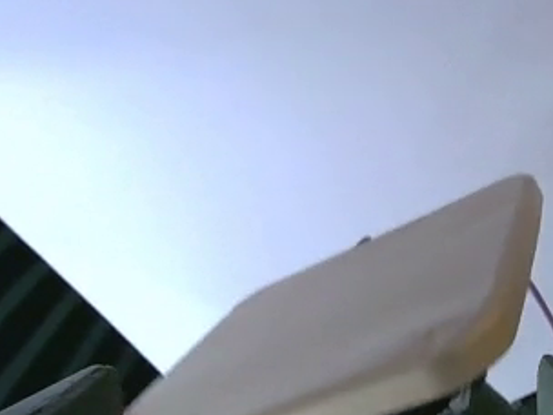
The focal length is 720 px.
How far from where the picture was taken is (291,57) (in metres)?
0.730

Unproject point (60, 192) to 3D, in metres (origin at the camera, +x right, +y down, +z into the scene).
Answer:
(-0.243, -0.016, 0.853)

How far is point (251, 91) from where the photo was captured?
0.754m

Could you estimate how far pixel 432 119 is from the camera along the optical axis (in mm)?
737

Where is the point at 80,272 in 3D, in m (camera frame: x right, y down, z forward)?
(-0.237, 0.081, 0.906)

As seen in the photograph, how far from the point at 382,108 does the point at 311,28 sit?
4.17 inches

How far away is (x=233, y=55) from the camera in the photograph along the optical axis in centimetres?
73.9

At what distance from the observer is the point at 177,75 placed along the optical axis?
0.759m

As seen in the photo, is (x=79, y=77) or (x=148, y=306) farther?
(x=148, y=306)

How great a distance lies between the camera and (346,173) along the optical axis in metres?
0.782

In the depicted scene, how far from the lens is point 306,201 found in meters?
0.806

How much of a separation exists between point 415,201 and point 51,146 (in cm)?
40.3

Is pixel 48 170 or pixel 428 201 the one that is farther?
pixel 48 170

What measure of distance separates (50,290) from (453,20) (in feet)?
4.286

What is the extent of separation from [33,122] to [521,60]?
0.513 meters

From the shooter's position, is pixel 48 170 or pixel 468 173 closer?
pixel 468 173

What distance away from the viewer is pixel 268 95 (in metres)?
0.754

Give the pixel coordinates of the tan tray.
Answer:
[350, 319]
